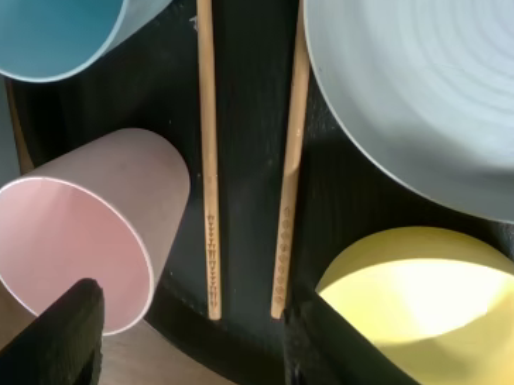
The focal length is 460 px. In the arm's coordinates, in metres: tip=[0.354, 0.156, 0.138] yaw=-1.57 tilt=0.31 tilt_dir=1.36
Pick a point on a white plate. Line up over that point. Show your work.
White plate: at (489, 38)
Going straight down, the gripper lands at: (277, 108)
Gap right in the picture ≈ 0.082 m
Gap up in the picture ≈ 0.038 m
Picture right, in the arm's axes = (cos(yaw), sin(yaw)) = (cos(-1.57), sin(-1.57)) = (0.001, -1.000)
Picture up, in the arm's axes = (-sin(yaw), cos(yaw)) = (1.000, 0.001)
Move = gap right · picture right + gap up · picture up = 0.082 · (0.001, -1.000) + 0.038 · (1.000, 0.001) = (0.038, -0.082) m
Goal = tip + move = (0.354, 0.156) + (0.038, -0.082) = (0.392, 0.074) m
Length of the move = √(0.038² + (-0.082)²) = 0.090 m
Already lined up (within 0.02 m)? 0.090 ≥ 0.02, so no
